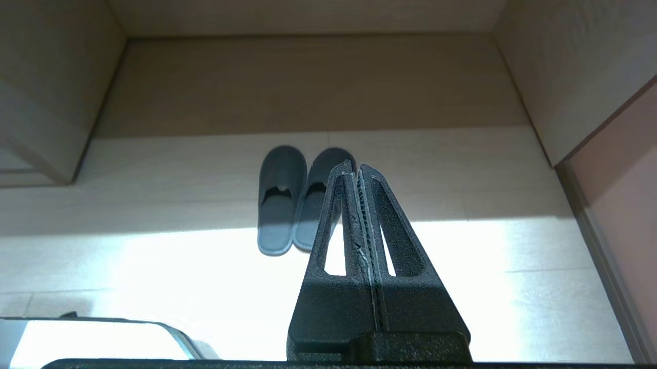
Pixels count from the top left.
> Judging by the image, how wide do you think the slipper near [284, 163] is?
approx. 3.6 inches
> How far away from the viewer does the slipper near [284, 163] sit?
approx. 30.4 inches
> Guess the length of the slipper near [284, 163].
approx. 10.4 inches
